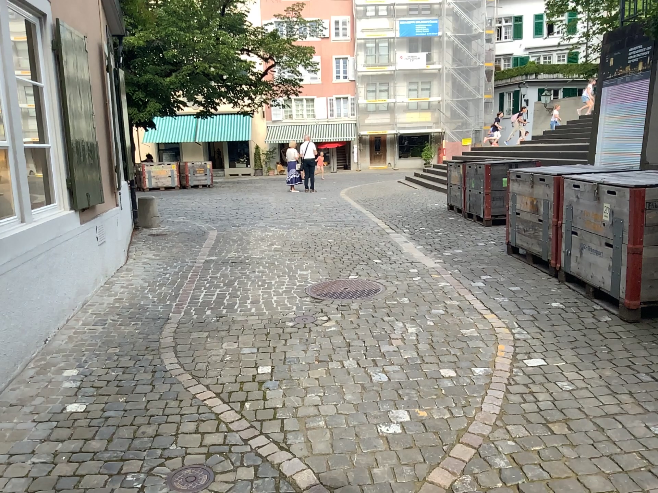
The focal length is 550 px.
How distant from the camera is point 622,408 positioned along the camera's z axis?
2.69m

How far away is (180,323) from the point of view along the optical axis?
4156mm

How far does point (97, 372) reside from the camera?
3.27 metres

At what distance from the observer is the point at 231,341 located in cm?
379

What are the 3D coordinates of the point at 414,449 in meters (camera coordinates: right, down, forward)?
(0.40, 0.90, 2.43)

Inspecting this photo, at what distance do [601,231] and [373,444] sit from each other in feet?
8.60

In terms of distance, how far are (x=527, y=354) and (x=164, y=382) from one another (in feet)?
7.23

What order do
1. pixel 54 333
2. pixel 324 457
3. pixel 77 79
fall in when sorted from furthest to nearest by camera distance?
pixel 77 79, pixel 54 333, pixel 324 457

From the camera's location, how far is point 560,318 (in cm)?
400

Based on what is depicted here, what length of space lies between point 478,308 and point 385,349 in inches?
44.5

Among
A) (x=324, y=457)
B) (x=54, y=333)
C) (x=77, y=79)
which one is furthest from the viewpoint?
(x=77, y=79)

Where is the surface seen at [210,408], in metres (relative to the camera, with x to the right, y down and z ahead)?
(-0.59, 0.85, 2.86)

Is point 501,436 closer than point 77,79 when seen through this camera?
Yes

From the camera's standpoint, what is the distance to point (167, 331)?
3996mm

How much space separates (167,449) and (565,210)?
377 centimetres

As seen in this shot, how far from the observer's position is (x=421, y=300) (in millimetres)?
4570

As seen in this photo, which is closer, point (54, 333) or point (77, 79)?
point (54, 333)

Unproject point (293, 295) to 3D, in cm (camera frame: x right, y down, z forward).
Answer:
(-27, 43, 483)

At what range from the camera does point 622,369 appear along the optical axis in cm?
311

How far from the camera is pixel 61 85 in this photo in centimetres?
431

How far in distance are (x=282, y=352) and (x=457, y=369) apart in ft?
3.68

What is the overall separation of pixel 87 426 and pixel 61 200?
2295 millimetres
